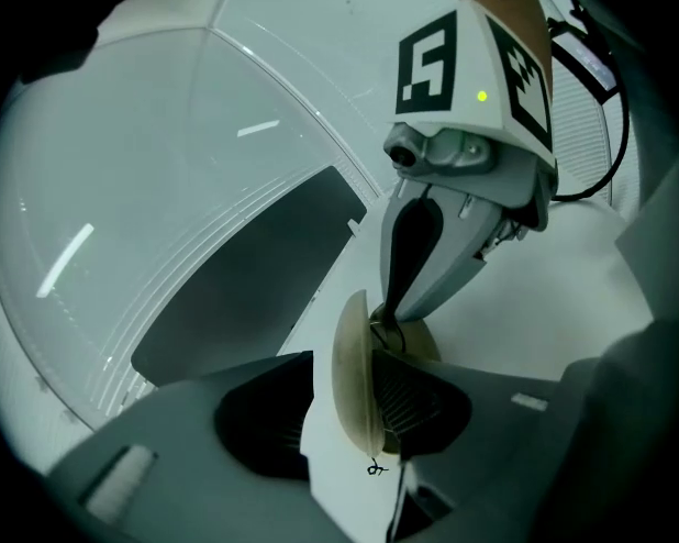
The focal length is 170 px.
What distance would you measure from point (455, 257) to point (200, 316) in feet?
1.238

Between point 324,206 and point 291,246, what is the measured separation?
195 millimetres

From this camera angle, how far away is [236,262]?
31.9 centimetres

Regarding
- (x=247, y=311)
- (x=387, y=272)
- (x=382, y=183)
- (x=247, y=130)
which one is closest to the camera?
(x=387, y=272)

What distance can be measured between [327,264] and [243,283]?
9.34 inches

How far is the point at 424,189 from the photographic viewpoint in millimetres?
101

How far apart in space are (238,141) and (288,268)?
412mm

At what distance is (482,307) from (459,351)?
0.206 feet

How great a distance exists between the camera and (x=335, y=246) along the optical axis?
515mm

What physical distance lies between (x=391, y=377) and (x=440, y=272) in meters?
0.064

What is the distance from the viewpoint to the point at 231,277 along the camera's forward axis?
0.306m

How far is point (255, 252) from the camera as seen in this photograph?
13.74 inches

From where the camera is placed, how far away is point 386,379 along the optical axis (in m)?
0.077

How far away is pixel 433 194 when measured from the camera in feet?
0.308

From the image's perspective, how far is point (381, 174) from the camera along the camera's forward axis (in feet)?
2.398

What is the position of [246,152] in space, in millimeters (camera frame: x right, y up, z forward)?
(-270, 345, 385)

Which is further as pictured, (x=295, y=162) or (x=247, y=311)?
(x=295, y=162)

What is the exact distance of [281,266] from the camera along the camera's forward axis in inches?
15.20

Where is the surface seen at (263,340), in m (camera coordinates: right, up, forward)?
(-0.165, -0.148, 0.325)

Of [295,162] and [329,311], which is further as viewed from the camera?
[295,162]

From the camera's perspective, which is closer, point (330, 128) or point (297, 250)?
point (297, 250)

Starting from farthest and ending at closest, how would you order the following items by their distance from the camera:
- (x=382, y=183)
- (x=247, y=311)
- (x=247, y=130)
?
(x=382, y=183)
(x=247, y=130)
(x=247, y=311)

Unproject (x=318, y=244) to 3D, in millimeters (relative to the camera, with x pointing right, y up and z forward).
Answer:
(-62, 78, 471)
